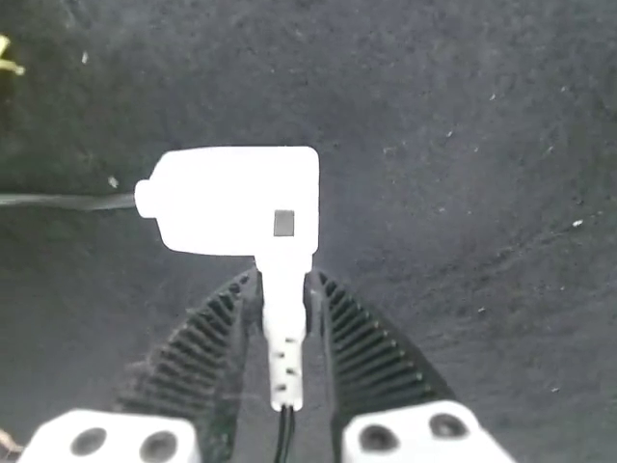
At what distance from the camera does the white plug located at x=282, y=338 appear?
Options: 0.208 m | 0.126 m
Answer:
0.126 m
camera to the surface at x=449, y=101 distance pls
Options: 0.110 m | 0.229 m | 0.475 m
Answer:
0.110 m
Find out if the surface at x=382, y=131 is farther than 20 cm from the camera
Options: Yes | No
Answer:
No
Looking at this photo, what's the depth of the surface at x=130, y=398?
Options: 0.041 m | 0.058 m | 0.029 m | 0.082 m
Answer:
0.082 m
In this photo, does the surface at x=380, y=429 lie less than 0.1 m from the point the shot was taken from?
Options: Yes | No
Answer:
Yes
